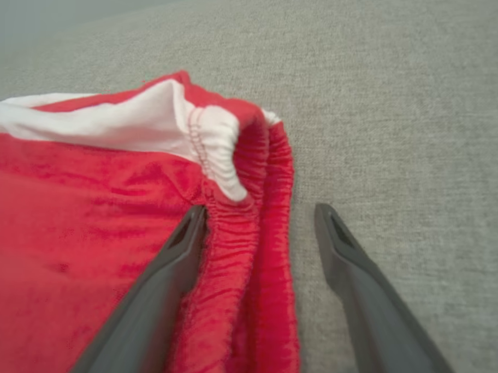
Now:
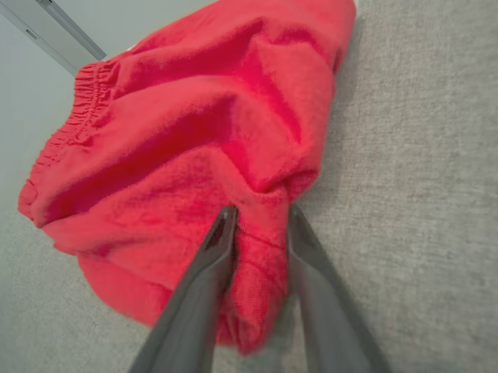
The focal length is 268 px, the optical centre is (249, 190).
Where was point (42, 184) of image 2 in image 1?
out of view
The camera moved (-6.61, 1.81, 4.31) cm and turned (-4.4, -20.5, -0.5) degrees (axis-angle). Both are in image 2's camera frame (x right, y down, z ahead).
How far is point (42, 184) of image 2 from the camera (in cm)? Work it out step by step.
Same point in image 1: out of view, so can't triangulate
Depth by eye: about 14.0 cm
